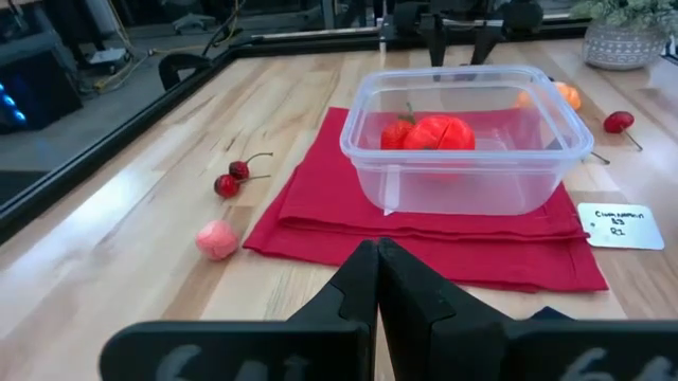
- What's the horizontal offset of the pink toy fruit at 217,238 from the tool tip in this view?
1. 11 cm left
2. 11 cm right
- 1
- In the direction the gripper is pointing, how far off is the pink toy fruit at 217,238?
1. 8 cm
2. 25 cm
3. 14 cm
- 3
